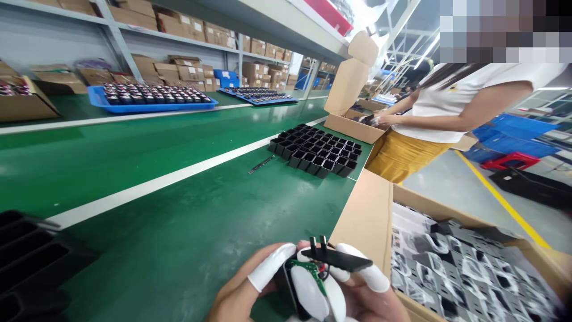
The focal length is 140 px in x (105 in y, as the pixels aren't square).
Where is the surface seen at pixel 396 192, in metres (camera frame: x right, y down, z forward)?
(0.474, 0.181, 0.587)

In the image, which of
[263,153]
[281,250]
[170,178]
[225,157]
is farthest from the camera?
[263,153]

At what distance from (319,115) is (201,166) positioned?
6.106ft

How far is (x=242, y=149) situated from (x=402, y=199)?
711 millimetres

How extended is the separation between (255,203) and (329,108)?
70.6 centimetres

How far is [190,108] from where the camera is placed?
658mm

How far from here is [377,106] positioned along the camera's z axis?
148.3 cm

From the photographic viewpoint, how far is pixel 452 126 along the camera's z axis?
580mm

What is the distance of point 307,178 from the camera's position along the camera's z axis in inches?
16.56

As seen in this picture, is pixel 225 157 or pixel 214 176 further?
pixel 225 157

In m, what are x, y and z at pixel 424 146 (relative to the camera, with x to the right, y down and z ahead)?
(0.684, -0.085, 0.679)

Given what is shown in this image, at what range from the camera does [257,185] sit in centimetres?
36.1

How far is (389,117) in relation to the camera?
27.25 inches

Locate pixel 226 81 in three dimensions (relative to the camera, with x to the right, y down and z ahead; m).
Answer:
(-1.163, -2.120, 2.854)

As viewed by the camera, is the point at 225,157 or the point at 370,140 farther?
the point at 370,140

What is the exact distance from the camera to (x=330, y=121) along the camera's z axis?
79.2 cm

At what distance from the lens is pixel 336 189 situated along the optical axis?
40.3 centimetres

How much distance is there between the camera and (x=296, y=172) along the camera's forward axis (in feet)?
1.42

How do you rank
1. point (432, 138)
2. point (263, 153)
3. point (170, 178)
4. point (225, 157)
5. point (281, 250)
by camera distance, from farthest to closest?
1. point (432, 138)
2. point (263, 153)
3. point (225, 157)
4. point (170, 178)
5. point (281, 250)

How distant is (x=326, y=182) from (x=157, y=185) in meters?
0.42

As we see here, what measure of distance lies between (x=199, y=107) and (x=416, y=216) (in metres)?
1.16

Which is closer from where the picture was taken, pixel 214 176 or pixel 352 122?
pixel 214 176

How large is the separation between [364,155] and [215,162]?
61.6cm
